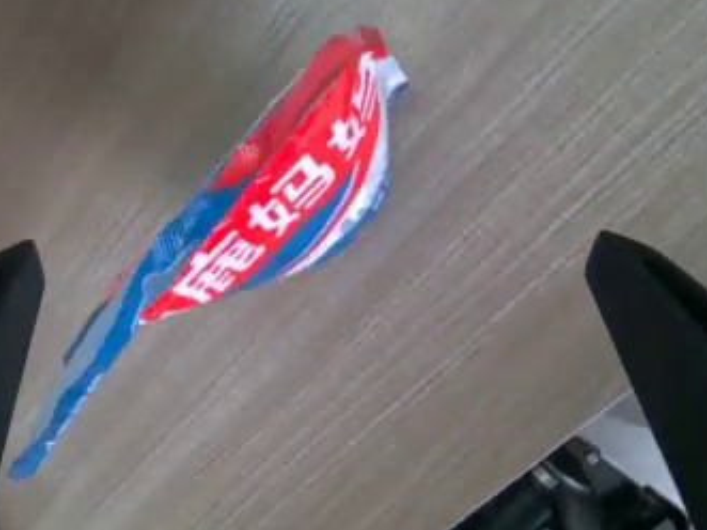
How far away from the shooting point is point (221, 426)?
361 mm

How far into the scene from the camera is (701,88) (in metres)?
0.296

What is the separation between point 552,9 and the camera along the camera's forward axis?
299mm

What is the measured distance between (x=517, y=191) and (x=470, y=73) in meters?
0.054

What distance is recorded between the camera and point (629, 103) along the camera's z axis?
0.985 feet

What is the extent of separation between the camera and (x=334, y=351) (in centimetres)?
34.2

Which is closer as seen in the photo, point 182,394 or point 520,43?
point 520,43

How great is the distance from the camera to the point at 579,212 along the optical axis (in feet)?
1.022

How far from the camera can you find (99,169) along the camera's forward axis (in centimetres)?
34.4

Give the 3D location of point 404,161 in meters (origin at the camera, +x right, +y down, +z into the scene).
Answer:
(0.022, -0.046, 0.319)

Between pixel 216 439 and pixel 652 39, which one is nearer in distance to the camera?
pixel 652 39

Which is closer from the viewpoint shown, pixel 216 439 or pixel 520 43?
pixel 520 43

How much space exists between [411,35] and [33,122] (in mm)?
194

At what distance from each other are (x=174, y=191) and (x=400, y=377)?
14.3cm

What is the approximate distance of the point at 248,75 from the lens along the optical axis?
0.323 metres

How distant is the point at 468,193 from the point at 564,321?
0.230 feet

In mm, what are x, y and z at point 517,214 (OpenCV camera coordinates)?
(70, -21, 316)

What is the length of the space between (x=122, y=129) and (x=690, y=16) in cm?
24.8

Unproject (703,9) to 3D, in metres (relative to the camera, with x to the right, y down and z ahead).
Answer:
(0.132, -0.097, 0.290)

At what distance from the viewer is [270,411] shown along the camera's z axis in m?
0.354

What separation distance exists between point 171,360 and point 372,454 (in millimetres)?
114
